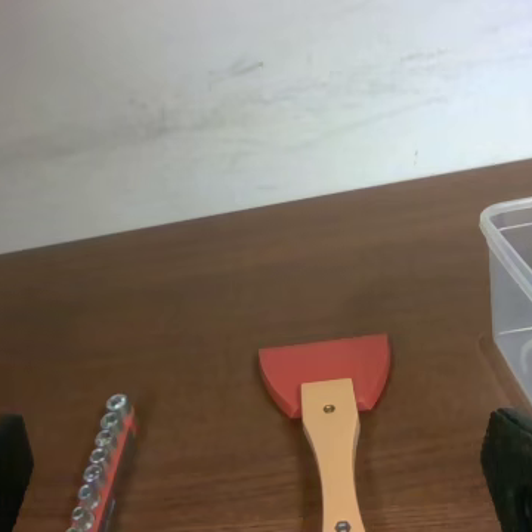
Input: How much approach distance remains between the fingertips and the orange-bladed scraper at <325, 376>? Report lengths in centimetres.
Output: ~19.3 cm
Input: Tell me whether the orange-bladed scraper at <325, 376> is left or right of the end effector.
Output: right
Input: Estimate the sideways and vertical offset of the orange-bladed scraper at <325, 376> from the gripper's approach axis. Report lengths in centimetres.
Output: right: 4.5 cm / down: 14.0 cm
